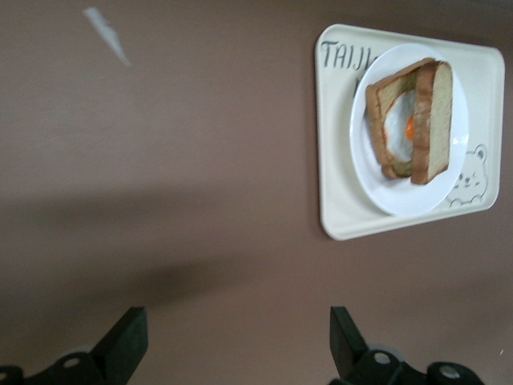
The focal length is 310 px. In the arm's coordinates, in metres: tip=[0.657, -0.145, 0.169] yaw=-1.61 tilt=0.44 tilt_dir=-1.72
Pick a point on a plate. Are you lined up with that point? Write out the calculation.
Plate: pixel (401, 198)
Where the gripper would land: (178, 236)
Gap right in the image ≈ 0.312 m
Gap up in the image ≈ 0.017 m
Image right, in the arm's axes = (cos(yaw), sin(yaw)) = (cos(-1.61), sin(-1.61)) = (-0.039, -0.999)
Image up, in the arm's axes = (-sin(yaw), cos(yaw)) = (0.999, -0.039)
Move = gap right × image right + gap up × image up = 0.312 × (-0.039, -0.999) + 0.017 × (0.999, -0.039) = (0.005, -0.312) m
New position = tip + move = (0.657, -0.145) + (0.005, -0.312) = (0.662, -0.457) m
Length of the move = √(0.005² + (-0.312)²) = 0.312 m
Lined up (within 0.02 m)? 0.312 ≥ 0.02, so no
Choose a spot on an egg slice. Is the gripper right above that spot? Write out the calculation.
Egg slice: pixel (399, 144)
Where the gripper would land: (178, 236)
Gap right in the image ≈ 0.277 m
Gap up in the image ≈ 0.092 m
Image right, in the arm's axes = (cos(yaw), sin(yaw)) = (cos(-1.61), sin(-1.61)) = (-0.039, -0.999)
Image up, in the arm's axes = (-sin(yaw), cos(yaw)) = (0.999, -0.039)
Move = gap right × image right + gap up × image up = 0.277 × (-0.039, -0.999) + 0.092 × (0.999, -0.039) = (0.081, -0.280) m
New position = tip + move = (0.657, -0.145) + (0.081, -0.280) = (0.738, -0.425) m
Length of the move = √(0.081² + (-0.280)²) = 0.291 m
Lined up (within 0.02 m)? 0.291 ≥ 0.02, so no
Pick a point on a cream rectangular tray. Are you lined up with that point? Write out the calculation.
Cream rectangular tray: pixel (346, 48)
Where the gripper would land: (178, 236)
Gap right in the image ≈ 0.219 m
Gap up in the image ≈ 0.213 m
Image right, in the arm's axes = (cos(yaw), sin(yaw)) = (cos(-1.61), sin(-1.61)) = (-0.039, -0.999)
Image up, in the arm's axes = (-sin(yaw), cos(yaw)) = (0.999, -0.039)
Move = gap right × image right + gap up × image up = 0.219 × (-0.039, -0.999) + 0.213 × (0.999, -0.039) = (0.204, -0.227) m
New position = tip + move = (0.657, -0.145) + (0.204, -0.227) = (0.861, -0.372) m
Length of the move = √(0.204² + (-0.227)²) = 0.305 m
Lined up (within 0.02 m)? 0.305 ≥ 0.02, so no
